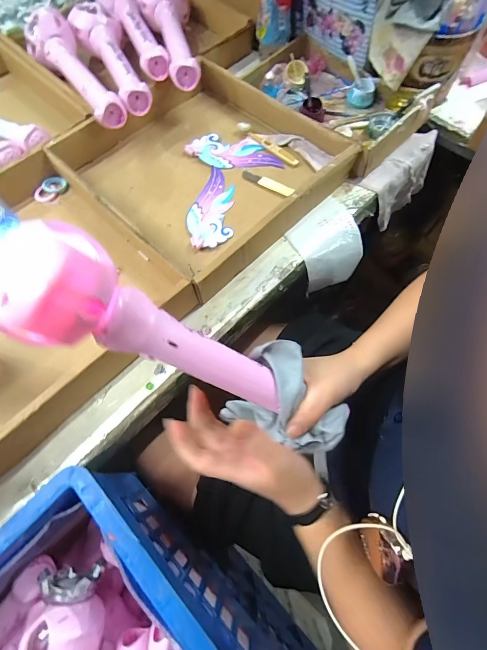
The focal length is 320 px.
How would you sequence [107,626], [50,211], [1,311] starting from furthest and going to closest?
[50,211] → [107,626] → [1,311]

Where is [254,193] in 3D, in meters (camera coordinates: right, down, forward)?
(0.018, -0.218, 0.531)

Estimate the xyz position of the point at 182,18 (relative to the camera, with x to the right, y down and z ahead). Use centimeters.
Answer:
(-12.7, -63.9, 66.7)

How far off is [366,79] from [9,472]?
0.831 m

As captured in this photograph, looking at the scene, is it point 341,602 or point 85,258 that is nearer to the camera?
point 85,258

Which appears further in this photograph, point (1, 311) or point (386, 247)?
point (386, 247)

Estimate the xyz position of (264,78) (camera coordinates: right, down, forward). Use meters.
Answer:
(0.041, -0.468, 0.608)

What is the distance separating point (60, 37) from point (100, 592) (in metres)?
0.916

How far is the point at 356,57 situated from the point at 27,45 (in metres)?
0.620

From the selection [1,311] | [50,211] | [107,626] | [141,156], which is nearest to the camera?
[1,311]

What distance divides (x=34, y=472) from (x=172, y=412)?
21.1 cm

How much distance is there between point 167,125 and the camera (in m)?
0.601

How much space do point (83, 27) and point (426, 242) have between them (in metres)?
0.878

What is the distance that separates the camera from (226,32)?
688mm

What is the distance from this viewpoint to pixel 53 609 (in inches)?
14.58

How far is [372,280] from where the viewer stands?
1003 millimetres

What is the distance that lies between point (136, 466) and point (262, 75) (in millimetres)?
738

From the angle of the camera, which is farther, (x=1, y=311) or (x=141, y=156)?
(x=141, y=156)

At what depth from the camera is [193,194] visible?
54.6cm

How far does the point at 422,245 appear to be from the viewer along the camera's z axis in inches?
32.93

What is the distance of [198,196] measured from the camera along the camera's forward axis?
52.9 cm

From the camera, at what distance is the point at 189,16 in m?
0.673

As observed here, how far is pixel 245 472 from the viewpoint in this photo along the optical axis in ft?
0.888
